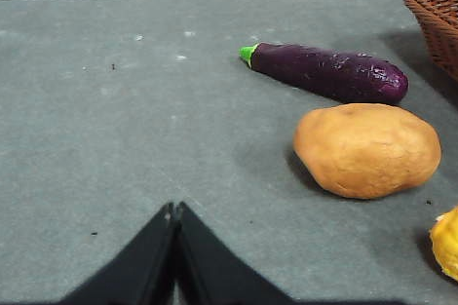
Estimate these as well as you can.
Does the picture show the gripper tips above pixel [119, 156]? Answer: No.
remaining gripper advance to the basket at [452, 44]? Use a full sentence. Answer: Along where the gripper points, the separation between its tips and the basket at [452, 44] is 27.2 cm.
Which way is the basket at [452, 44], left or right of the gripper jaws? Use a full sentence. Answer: In the photo, the basket at [452, 44] is found to the right of the gripper.
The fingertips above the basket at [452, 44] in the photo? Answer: No.
